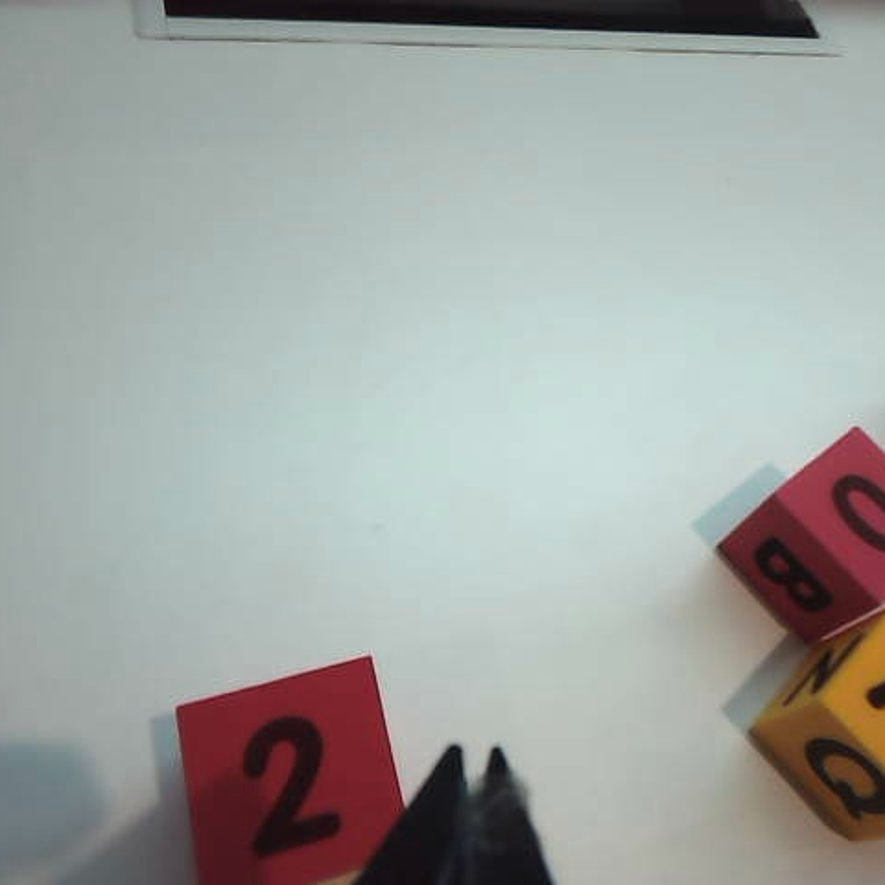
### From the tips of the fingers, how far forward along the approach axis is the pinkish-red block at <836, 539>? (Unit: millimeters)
The pinkish-red block at <836, 539> is 173 mm ahead.

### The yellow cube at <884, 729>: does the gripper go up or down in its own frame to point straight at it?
Move the gripper down.

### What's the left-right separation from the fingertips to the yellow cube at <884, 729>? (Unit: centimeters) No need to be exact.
Roughly 11 cm to the right.

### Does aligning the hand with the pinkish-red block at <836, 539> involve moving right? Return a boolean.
True

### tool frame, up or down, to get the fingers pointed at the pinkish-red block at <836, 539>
You'd move down.

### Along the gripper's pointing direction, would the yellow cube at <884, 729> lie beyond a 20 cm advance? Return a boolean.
False

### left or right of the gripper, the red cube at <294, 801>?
The answer is left.

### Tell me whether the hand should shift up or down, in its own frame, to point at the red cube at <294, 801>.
The gripper should go down.

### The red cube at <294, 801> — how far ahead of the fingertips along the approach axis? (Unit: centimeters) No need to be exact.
8 cm more.

